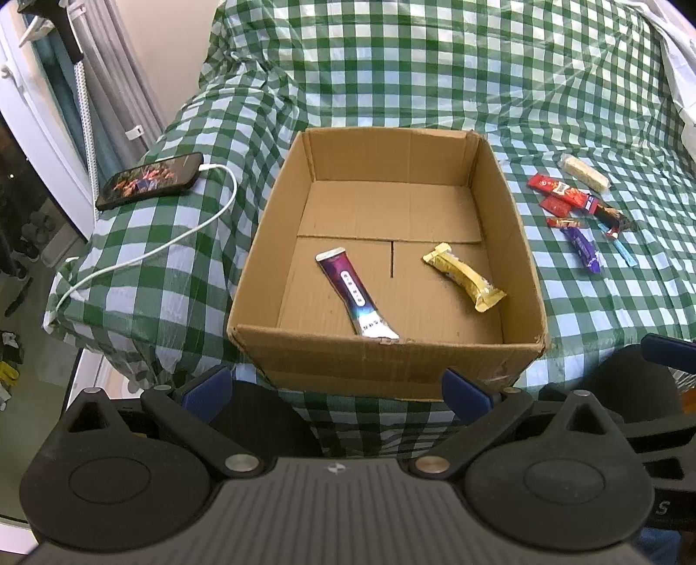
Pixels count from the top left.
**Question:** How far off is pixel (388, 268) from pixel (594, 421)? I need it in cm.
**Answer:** 35.2cm

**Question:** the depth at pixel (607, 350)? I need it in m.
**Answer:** 0.317m

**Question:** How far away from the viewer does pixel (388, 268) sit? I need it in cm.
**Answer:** 41.2cm

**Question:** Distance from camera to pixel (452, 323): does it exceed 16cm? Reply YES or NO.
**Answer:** YES

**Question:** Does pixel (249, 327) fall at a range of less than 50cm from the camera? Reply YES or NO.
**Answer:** YES

